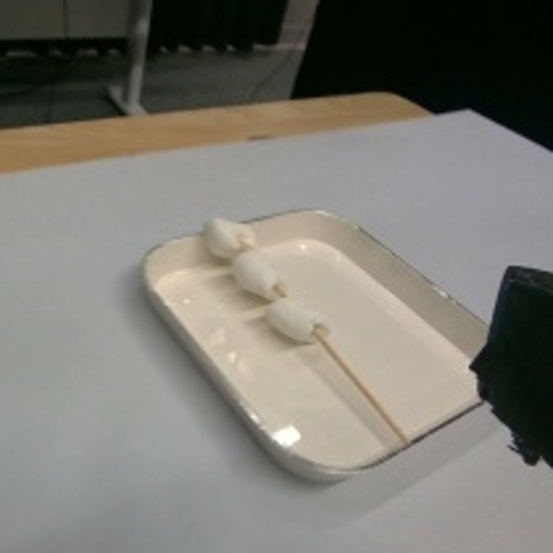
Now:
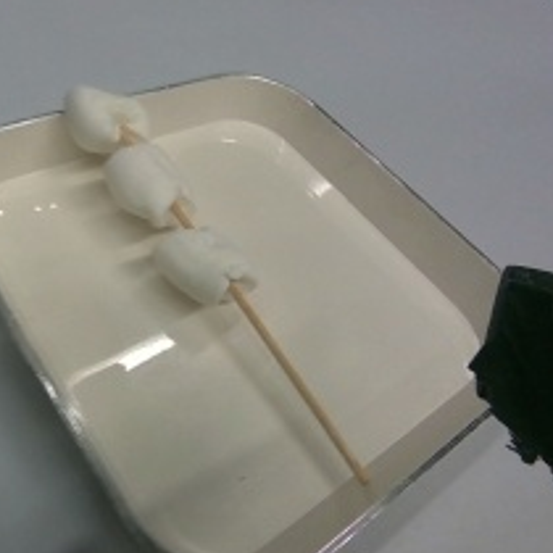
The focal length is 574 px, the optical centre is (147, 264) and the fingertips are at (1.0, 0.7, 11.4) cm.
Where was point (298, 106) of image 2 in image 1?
[348, 229]
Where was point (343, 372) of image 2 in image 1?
[389, 385]
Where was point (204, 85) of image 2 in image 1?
[287, 217]
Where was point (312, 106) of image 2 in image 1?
[357, 229]
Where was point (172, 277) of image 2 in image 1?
[278, 326]
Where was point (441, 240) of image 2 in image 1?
[448, 310]
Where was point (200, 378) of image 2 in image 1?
[298, 384]
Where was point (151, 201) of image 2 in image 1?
[263, 282]
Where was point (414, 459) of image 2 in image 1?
[434, 425]
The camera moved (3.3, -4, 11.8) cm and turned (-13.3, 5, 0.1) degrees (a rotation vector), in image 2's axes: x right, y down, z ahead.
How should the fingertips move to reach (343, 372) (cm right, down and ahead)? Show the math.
Match in image 1: (389, 385)
Lens distortion: small
Corrected for the turn = (389, 385) rotated by (13.3, -5, -0.1) degrees = (328, 248)
Disparity in y = 248 - 372 = -124 px
Pixels from centre = 248 - 264 = -16 px
Depth = (focal length * move down - pixels from centre * move ahead) / disparity = (574 * (-4) - (-16) * 11.8) / (-124) = (-2296 - (-188.8)) / (-124) = -2107.2 / (-124) = 17.0 cm
Right of the camera = (x - centre x) * depth / focal length = (343 - 147) * 17.0 / 574 = 5.8 cm
Down from the camera = (y - centre y) * depth / focal length = (372 - 264) * 17.0 / 574 = 3.2 cm
Offset = (right, down, depth) - fingertips = (5.8, 3.2, 17.0) - (1.0, 0.7, 11.4) = (4.8, 2.5, 5.6) cm
Is that point where the fingertips would close? no
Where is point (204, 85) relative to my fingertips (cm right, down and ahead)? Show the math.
Match in image 1: (287, 217)
Lens distortion: small
Corrected for the turn = (287, 217) rotated by (13.3, -5, -0.1) degrees = (240, 80)
Disparity in x = 240 - 204 = 36 px
Pixels from centre = 240 - 147 = 93 px
Depth = (focal length * move right - pixels from centre * move ahead) / disparity = (574 * 3.3 - 93 * 11.8) / 36 = (1894.2 - 1097.4) / 36 = 796.8 / 36 = 22.1 cm
Right of the camera = (x - centre x) * depth / focal length = (204 - 147) * 22.1 / 574 = 2.2 cm
Down from the camera = (y - centre y) * depth / focal length = (85 - 264) * 22.1 / 574 = -6.9 cm
Offset = (right, down, depth) - fingertips = (2.2, -6.9, 22.1) - (1.0, 0.7, 11.4) = (1.2, -7.6, 10.7) cm
Is that point where the fingertips would close? no
